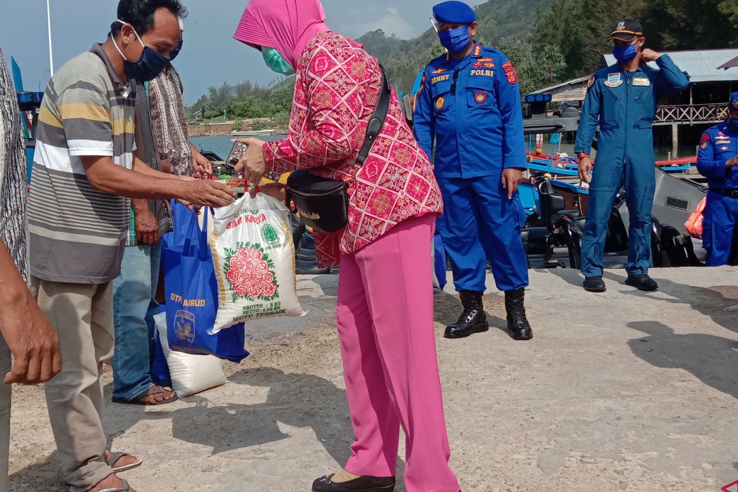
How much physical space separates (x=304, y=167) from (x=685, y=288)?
4856 millimetres

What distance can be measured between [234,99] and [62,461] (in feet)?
261

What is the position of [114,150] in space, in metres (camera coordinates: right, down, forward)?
(-1.03, -0.39, 2.92)

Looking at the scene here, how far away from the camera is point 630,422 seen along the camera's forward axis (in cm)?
357

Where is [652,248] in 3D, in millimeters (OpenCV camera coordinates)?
(3296, 31, 8457)

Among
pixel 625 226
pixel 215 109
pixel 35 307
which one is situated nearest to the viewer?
pixel 35 307

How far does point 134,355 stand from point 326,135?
2.15 meters

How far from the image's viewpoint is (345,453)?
3.36m

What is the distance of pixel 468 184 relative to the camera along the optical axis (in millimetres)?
5005

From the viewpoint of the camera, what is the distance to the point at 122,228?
298 cm

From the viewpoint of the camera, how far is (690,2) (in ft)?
176

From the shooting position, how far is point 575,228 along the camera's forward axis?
321 inches

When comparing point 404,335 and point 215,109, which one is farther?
point 215,109

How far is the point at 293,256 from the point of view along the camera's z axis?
3.20 metres

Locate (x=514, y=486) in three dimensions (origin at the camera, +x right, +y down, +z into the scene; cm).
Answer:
(60, 99, 299)

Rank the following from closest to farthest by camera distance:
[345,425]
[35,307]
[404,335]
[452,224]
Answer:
[35,307], [404,335], [345,425], [452,224]

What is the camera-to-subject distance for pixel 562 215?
8961mm

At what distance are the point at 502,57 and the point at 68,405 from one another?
11.7 ft

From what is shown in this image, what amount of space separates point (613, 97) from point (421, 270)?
454 cm

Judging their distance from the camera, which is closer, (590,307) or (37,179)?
(37,179)

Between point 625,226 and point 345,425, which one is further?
point 625,226

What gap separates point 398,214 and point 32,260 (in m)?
1.47

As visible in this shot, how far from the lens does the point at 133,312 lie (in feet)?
13.0
